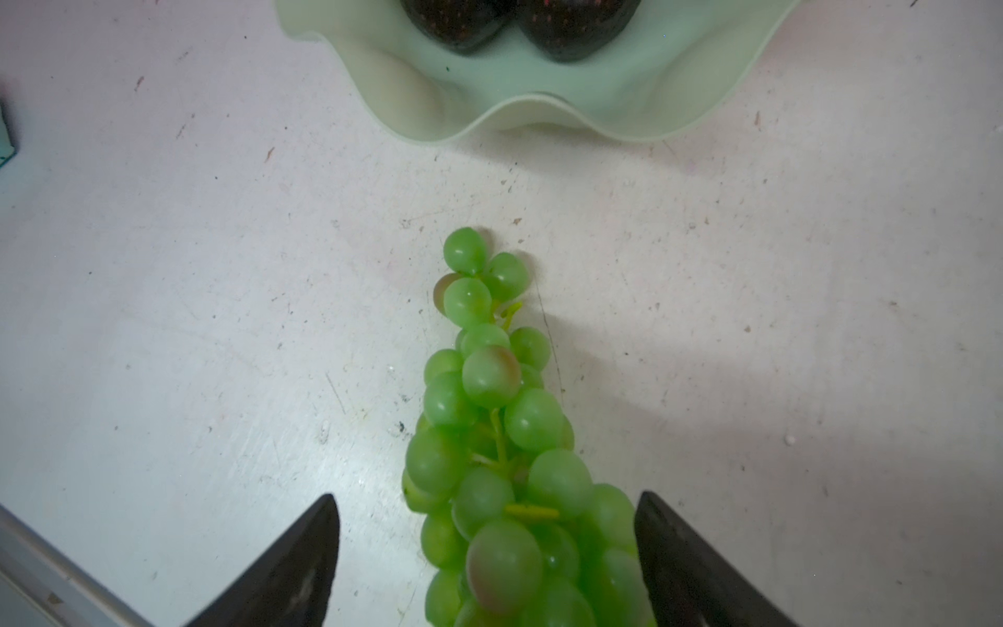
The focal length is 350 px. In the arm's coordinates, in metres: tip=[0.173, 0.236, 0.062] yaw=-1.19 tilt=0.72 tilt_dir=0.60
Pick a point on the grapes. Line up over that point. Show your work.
Grapes: pixel (489, 413)
Spot straight below the gripper: (479, 511)
Offset right in the picture ≈ 0.002 m
Offset up in the picture ≈ 0.024 m
Picture right, in the arm's axes = (cos(yaw), sin(yaw)) = (cos(-1.19), sin(-1.19)) = (0.372, -0.928)
Picture up, in the arm's axes = (-sin(yaw), cos(yaw)) = (0.928, 0.372)
Move = offset right × picture right + offset up × picture up = 0.002 × (0.372, -0.928) + 0.024 × (0.928, 0.372) = (0.023, 0.007) m
Target = tip + move = (0.173, 0.236) + (0.023, 0.007) = (0.196, 0.243) m
Length of the move = √(0.023² + 0.007²) = 0.024 m
Lined up already (within 0.02 m)? 0.024 ≥ 0.02, so no
